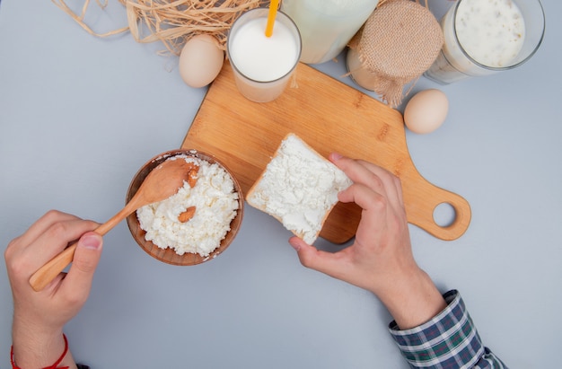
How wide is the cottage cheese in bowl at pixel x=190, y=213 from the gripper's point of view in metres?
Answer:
0.118 metres
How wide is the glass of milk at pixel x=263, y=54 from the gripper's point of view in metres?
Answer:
0.074 metres
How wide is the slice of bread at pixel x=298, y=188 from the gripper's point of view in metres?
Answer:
0.111 metres
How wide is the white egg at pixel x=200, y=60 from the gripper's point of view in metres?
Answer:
0.047 metres
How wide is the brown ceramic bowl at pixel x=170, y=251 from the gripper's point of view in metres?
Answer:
0.123 metres
